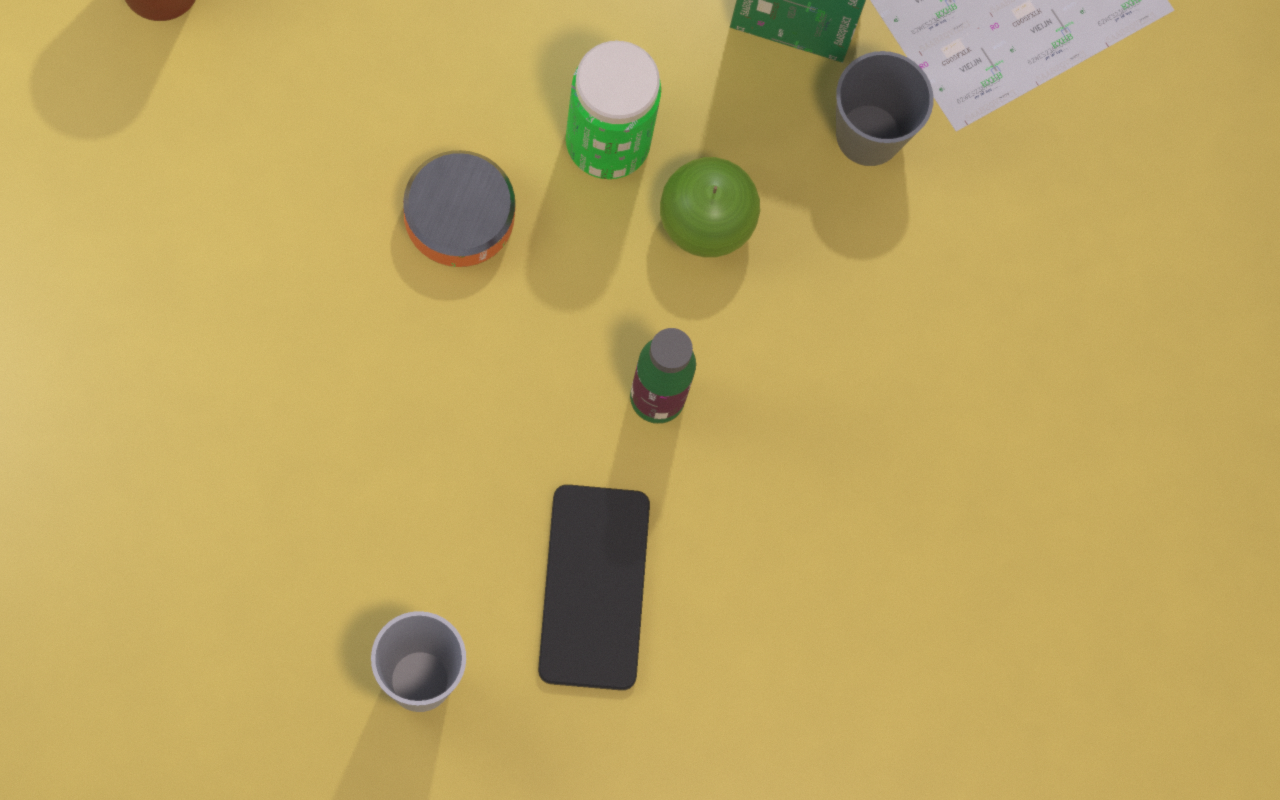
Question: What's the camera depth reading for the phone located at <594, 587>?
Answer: 6.6ft

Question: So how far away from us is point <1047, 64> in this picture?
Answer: 7.1ft

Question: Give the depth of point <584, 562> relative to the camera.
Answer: 6.6ft

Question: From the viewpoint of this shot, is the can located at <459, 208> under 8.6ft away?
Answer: Yes

